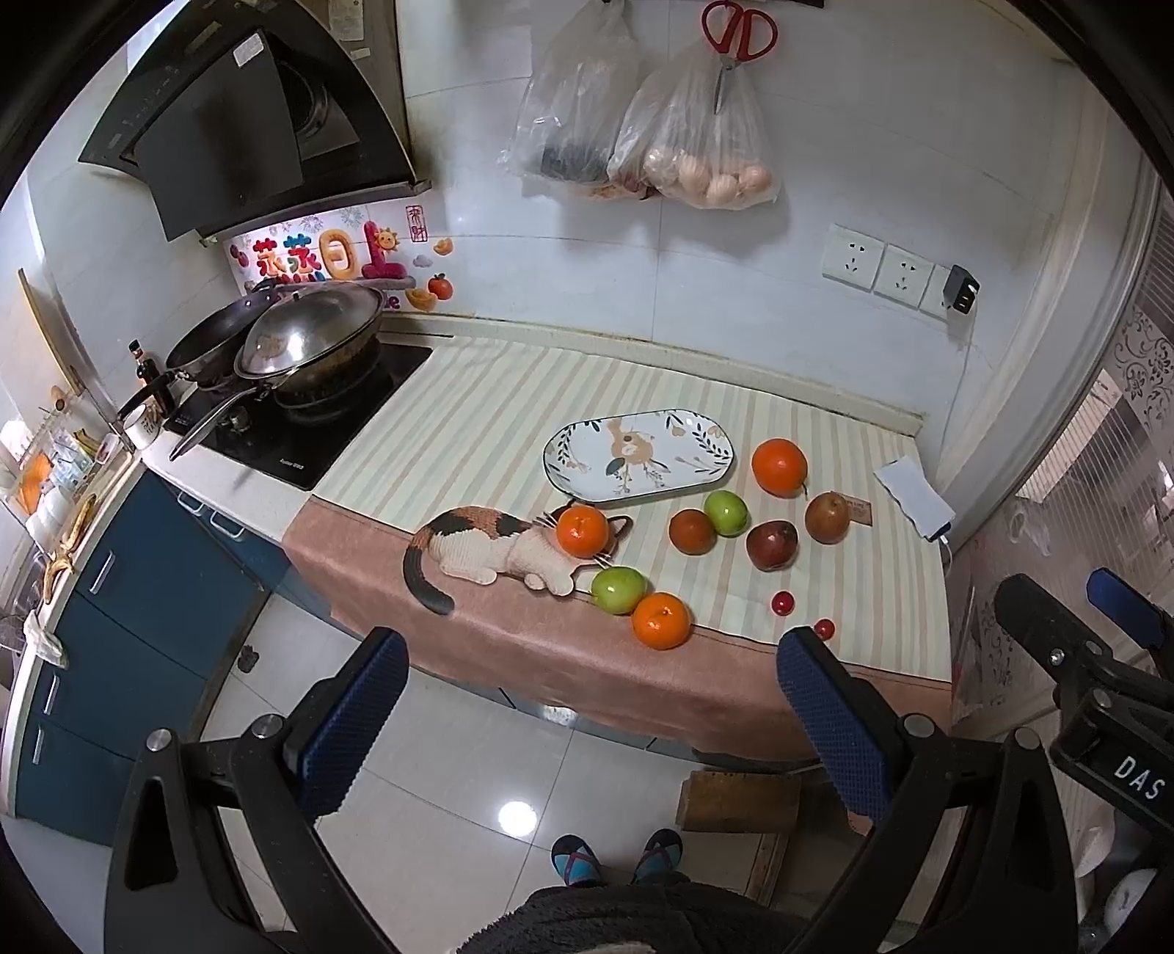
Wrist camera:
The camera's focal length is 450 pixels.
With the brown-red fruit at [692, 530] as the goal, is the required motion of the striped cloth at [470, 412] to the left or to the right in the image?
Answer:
Right
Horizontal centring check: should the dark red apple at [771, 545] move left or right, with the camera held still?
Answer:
Left
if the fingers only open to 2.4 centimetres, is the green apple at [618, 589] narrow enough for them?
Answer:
No
